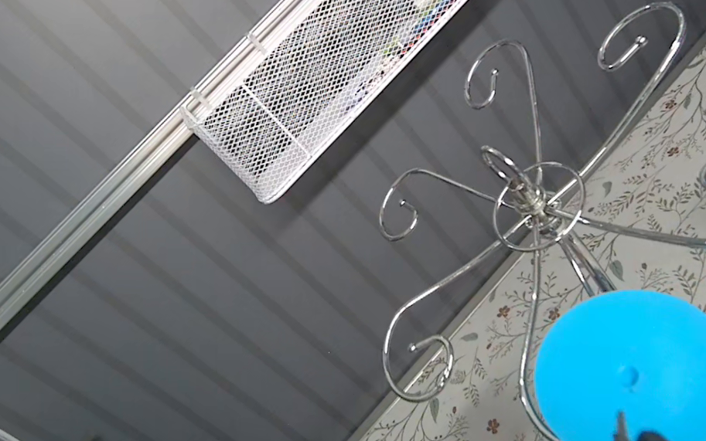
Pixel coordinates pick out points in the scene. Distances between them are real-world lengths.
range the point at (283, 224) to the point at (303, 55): 24 cm
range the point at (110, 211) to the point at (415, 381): 45 cm
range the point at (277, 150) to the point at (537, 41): 42 cm
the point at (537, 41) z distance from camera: 71 cm
